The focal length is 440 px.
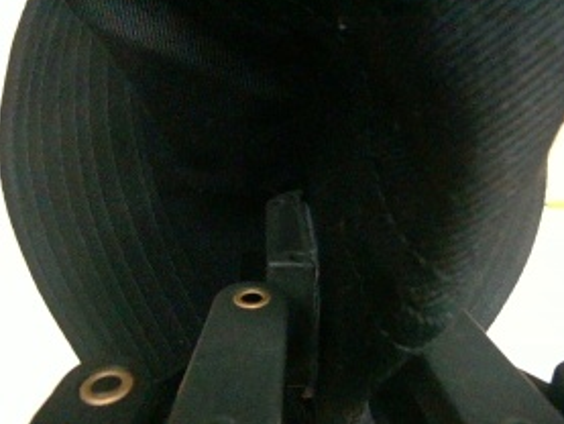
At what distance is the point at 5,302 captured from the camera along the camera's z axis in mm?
281

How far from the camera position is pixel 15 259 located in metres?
0.29

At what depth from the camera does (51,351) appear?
0.906 feet

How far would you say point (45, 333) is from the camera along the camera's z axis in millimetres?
279

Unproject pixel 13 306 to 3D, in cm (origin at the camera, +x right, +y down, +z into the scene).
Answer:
(-17.5, 6.2, 28.1)

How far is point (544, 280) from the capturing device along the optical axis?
1.082 ft

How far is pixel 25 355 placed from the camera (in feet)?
0.90

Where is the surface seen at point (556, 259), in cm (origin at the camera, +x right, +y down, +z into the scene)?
(20.5, 3.6, 33.4)

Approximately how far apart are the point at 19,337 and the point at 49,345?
20 millimetres

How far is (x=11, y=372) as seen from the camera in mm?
271

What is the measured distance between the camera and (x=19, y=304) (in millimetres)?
282

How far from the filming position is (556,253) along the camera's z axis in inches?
13.19

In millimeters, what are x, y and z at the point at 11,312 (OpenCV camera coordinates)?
(-176, 65, 280)
